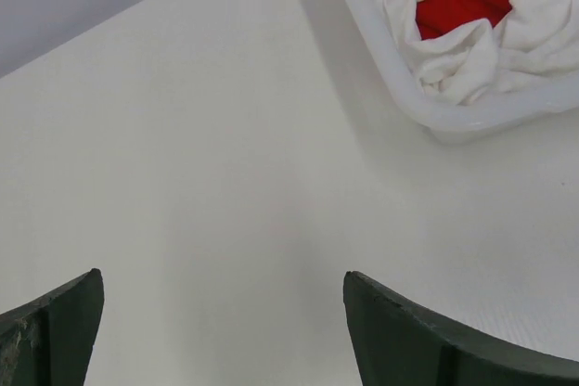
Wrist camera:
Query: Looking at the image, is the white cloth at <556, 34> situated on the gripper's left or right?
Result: right
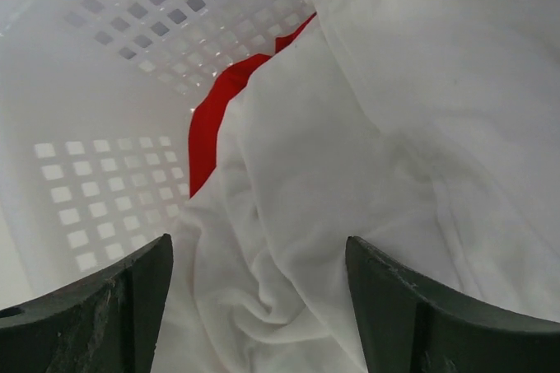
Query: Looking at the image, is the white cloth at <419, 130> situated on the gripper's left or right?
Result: right
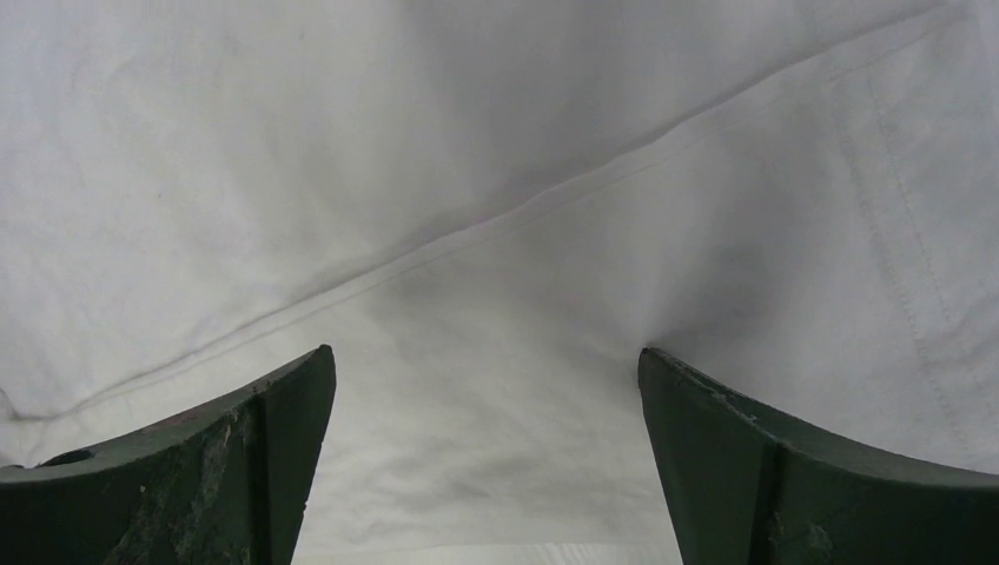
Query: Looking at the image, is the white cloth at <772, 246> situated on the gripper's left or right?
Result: right
